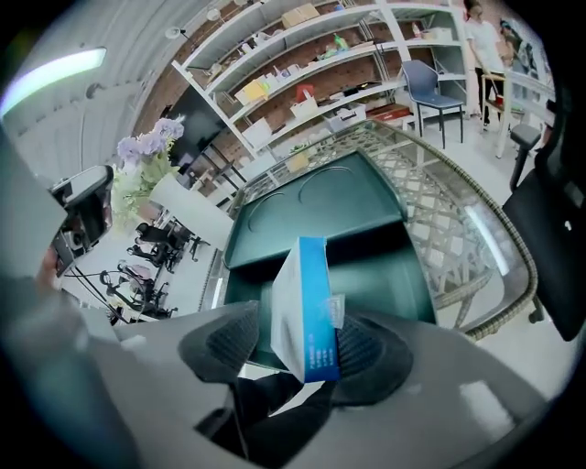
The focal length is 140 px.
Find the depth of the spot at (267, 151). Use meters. Looks like 1.965 m.
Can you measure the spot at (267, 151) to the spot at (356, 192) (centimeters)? ~226.0 cm
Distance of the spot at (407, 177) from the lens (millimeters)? Depth: 208 mm.
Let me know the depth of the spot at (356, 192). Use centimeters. Somewhere near 14.8 cm.
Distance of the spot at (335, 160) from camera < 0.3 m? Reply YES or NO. YES.
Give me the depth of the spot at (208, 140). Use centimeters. That's 139.5 cm.
